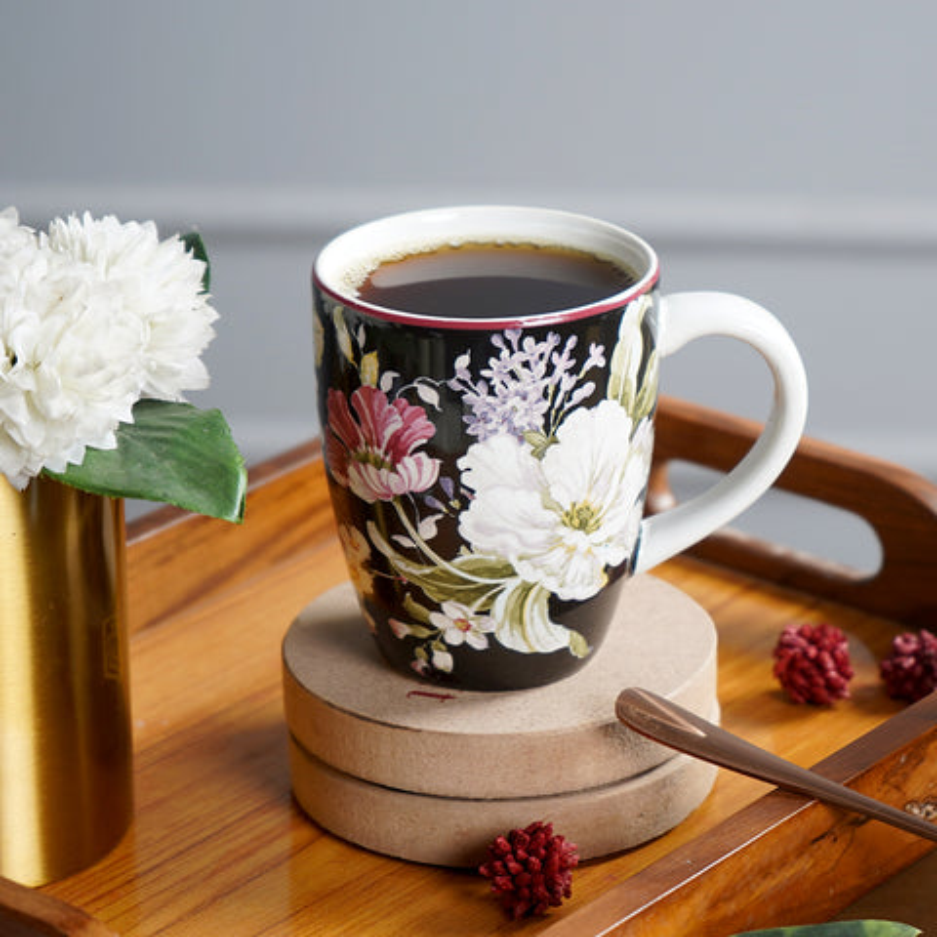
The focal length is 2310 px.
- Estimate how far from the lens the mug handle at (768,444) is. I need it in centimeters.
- Depth: 59.5 centimeters.
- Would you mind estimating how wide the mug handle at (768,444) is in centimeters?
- My estimate is 4.2 centimeters.
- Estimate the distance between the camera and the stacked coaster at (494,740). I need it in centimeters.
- The stacked coaster at (494,740) sits about 57.2 centimeters away.
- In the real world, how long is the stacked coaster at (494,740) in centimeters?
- I'd put the stacked coaster at (494,740) at 10.7 centimeters.
